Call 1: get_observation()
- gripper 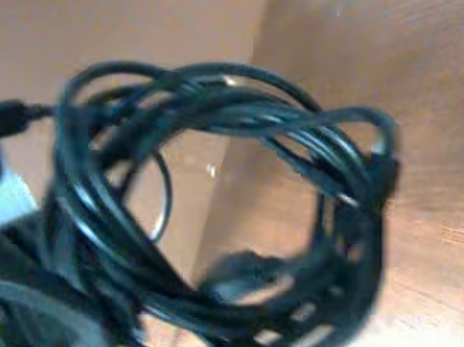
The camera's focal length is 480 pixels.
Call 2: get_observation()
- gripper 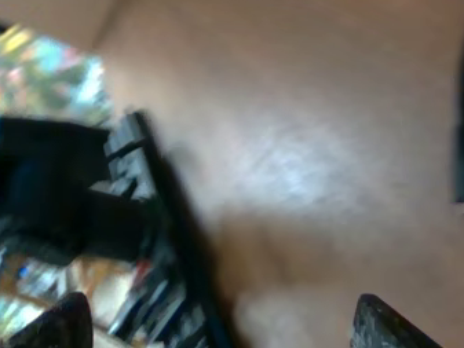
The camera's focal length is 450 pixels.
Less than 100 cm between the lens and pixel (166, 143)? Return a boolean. true
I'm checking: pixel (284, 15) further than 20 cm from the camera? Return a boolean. true
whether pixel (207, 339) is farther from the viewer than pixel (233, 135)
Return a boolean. false
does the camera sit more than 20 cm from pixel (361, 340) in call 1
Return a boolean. true
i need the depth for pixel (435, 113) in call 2 24.2 cm
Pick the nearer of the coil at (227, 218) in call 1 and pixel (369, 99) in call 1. pixel (369, 99) in call 1
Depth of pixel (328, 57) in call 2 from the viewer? 31.8 cm
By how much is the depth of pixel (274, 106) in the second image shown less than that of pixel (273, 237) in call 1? 28.5 cm
